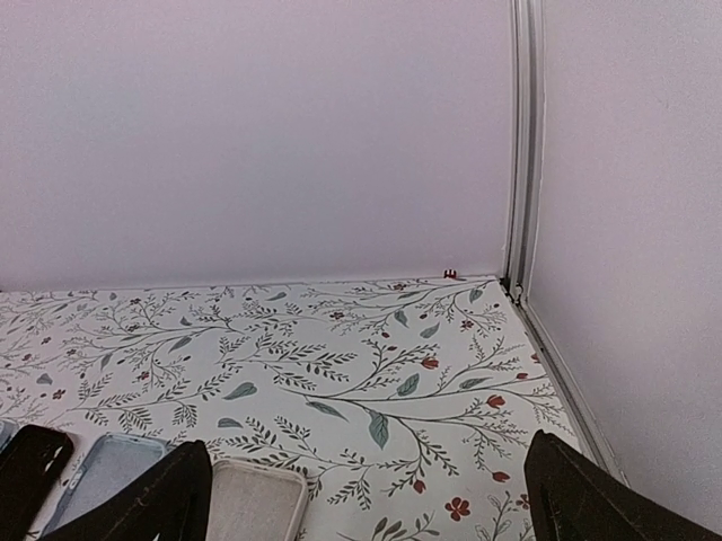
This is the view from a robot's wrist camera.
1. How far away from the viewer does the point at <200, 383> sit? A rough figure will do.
33 cm
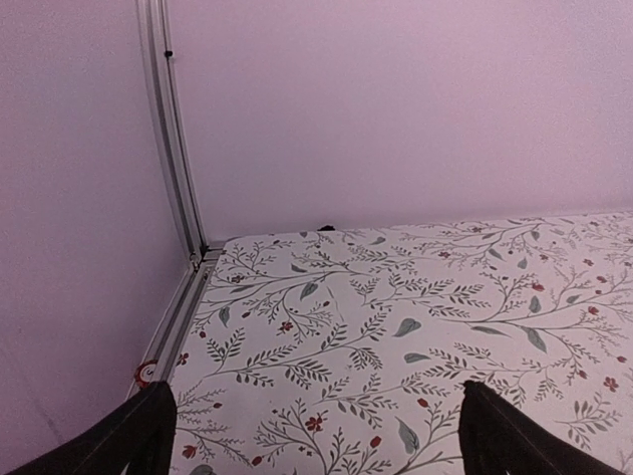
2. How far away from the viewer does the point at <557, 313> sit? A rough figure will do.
30 cm
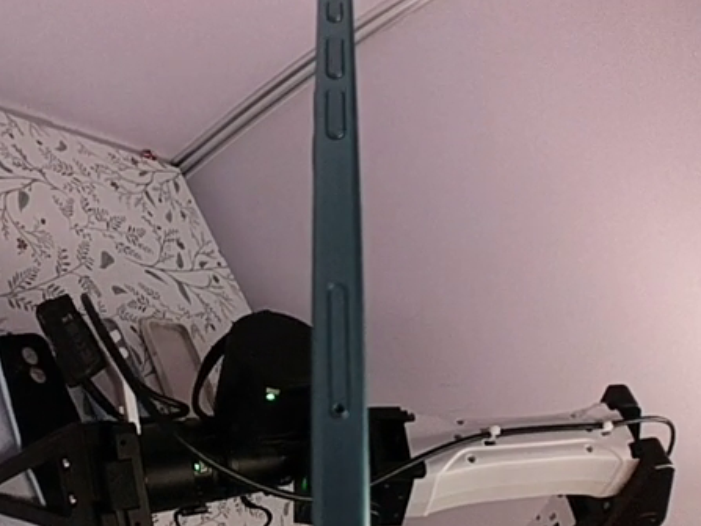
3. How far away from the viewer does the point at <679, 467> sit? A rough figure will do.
65 cm
